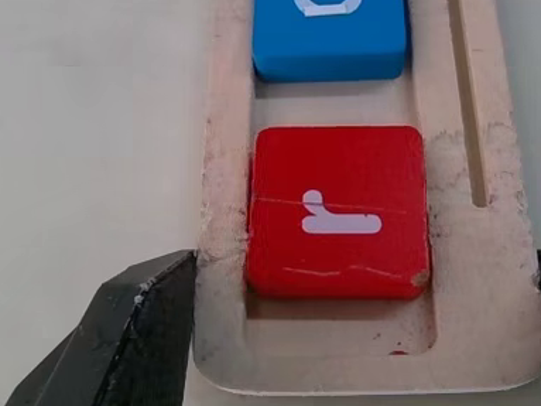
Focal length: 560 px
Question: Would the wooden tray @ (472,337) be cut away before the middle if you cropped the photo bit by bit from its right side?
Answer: yes

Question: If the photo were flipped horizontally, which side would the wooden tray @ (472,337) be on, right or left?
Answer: left

